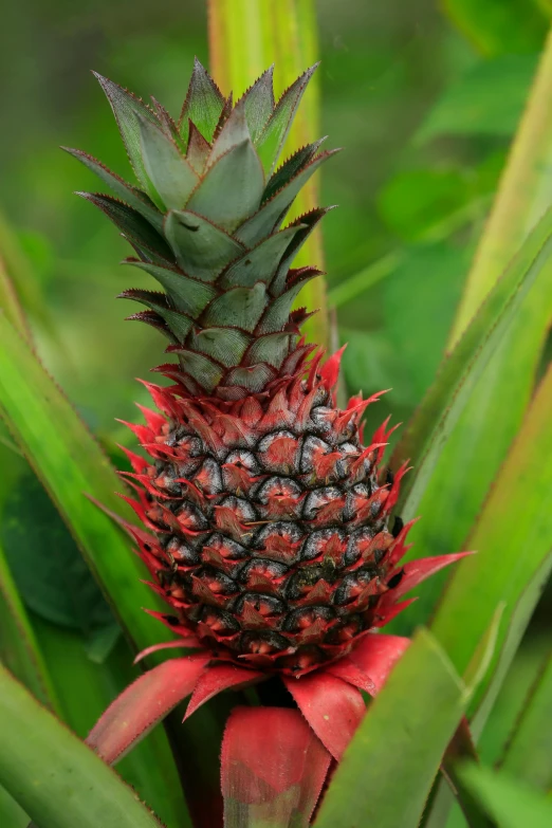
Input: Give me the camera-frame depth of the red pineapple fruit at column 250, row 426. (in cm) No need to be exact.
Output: Depth: 46 cm.
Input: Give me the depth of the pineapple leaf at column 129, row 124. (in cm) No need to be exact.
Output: Depth: 45 cm.
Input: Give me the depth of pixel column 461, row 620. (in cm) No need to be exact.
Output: Depth: 52 cm.
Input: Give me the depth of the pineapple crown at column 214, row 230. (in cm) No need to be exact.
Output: Depth: 42 cm.
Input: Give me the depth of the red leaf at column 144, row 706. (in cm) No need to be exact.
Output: Depth: 45 cm.
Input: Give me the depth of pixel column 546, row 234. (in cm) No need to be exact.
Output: Depth: 49 cm.
